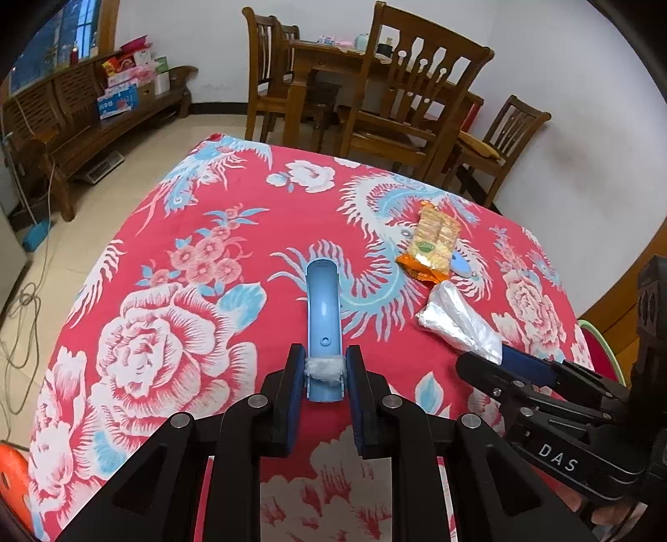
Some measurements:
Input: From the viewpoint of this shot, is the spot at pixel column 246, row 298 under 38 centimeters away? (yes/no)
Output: Yes.
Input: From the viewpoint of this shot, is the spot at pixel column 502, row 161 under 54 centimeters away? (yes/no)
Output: No.
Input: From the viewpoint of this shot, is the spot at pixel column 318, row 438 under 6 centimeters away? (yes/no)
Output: No.
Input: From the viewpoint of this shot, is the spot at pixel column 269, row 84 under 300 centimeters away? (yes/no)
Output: Yes.
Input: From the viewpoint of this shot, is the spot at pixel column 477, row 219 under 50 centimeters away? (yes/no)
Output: Yes.
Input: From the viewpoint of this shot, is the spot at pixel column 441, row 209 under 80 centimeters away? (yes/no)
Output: Yes.
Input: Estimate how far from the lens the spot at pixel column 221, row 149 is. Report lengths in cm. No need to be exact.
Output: 28
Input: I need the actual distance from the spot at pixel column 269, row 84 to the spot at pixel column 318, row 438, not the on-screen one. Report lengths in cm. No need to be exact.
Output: 169
